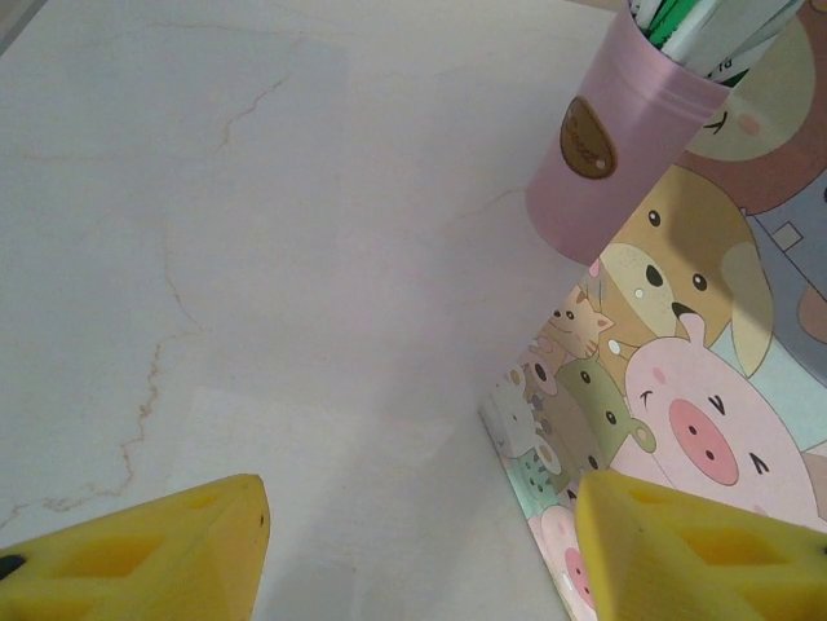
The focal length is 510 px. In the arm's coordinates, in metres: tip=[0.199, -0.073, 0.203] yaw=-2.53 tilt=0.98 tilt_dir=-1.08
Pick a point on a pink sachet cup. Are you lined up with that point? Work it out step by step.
Pink sachet cup: pixel (638, 109)
Going straight down, the gripper lands at: (354, 562)
Error right in the picture: about 0.132 m
Error up in the picture: about 0.211 m
Picture right, in the arm's axes = (cos(yaw), sin(yaw)) = (cos(-2.53), sin(-2.53)) = (-0.819, -0.574)
Picture up, in the arm's axes = (-sin(yaw), cos(yaw)) = (0.574, -0.819)
Move = error right * picture right + error up * picture up = 0.132 * (-0.819, -0.574) + 0.211 * (0.574, -0.819) = (0.013, -0.249) m
Goal = tip + move = (0.199, -0.073) + (0.013, -0.249) = (0.212, -0.322) m
Length of the move = sqrt(0.013^2 + (-0.249)^2) = 0.249 m
Lined up (within 0.02 m)? 0.249 >= 0.02, so no
